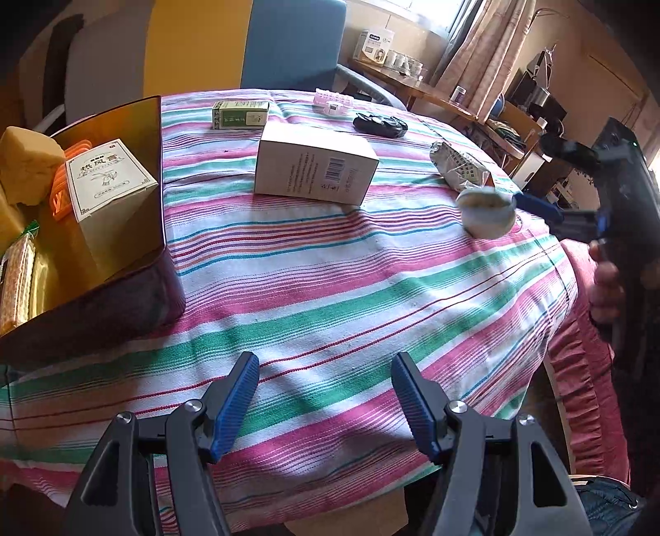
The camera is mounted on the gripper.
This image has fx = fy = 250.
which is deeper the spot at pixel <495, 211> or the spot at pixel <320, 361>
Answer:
The spot at pixel <495, 211>, by depth.
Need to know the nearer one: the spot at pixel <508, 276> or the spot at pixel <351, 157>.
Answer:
the spot at pixel <351, 157>
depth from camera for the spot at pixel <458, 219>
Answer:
It's 25.9 cm away.
